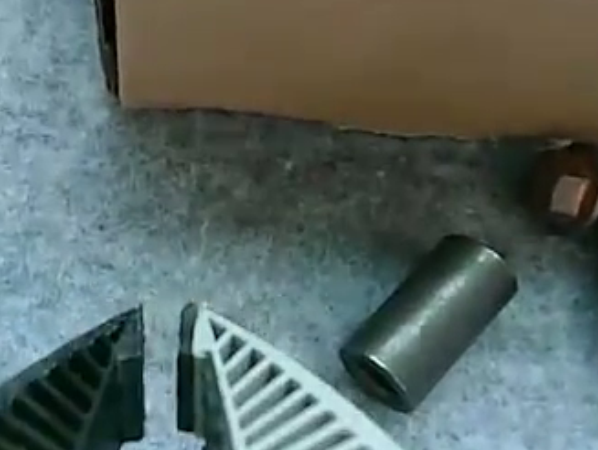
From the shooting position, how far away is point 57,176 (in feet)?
0.529

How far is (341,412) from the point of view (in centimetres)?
10.2

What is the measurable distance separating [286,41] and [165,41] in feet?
0.068

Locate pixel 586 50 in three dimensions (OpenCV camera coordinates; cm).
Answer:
(4.8, -3.0, 14.8)

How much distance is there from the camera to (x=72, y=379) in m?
0.105

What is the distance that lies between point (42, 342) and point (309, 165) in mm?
65

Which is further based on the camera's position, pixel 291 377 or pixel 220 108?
pixel 220 108

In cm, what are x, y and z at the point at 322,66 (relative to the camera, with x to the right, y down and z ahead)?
(0.4, -2.8, 15.0)

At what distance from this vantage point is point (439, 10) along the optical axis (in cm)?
13.4

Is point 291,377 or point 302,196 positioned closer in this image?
point 291,377

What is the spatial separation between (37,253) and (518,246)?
0.098 metres

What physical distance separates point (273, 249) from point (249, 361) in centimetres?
5.8

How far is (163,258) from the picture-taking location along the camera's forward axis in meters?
0.162

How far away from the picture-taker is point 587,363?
177 millimetres

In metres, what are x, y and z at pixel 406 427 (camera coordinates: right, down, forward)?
(0.020, 0.039, 0.165)

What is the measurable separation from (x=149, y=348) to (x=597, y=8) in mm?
96

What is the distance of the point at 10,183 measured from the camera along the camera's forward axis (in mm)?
158

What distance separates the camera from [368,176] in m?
0.177

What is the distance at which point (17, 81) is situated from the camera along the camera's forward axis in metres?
0.165

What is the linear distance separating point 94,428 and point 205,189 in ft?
0.245

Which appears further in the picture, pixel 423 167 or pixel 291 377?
pixel 423 167
